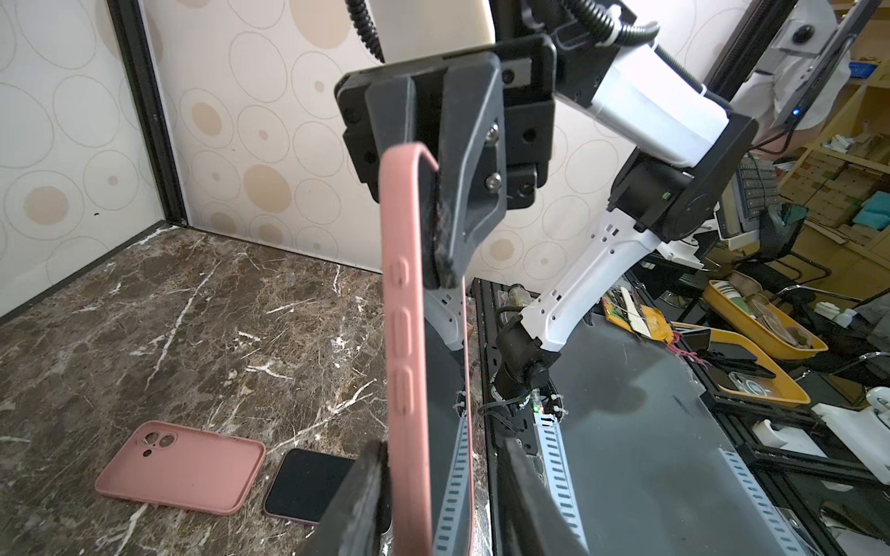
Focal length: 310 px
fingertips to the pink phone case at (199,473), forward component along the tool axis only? Approx. 0.170 metres.
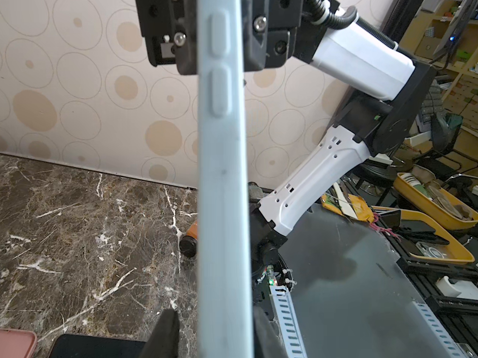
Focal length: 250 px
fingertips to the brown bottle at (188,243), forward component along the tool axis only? Approx. 0.354 metres.
